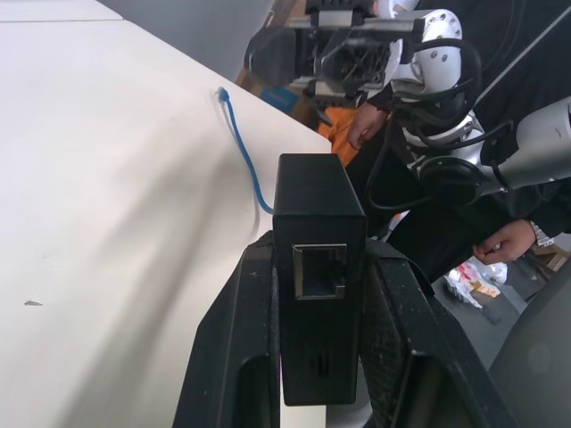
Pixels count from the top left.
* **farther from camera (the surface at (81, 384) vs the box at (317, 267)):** the surface at (81, 384)
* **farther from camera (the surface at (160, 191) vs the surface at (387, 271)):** the surface at (160, 191)
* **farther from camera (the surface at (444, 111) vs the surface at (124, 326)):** the surface at (444, 111)
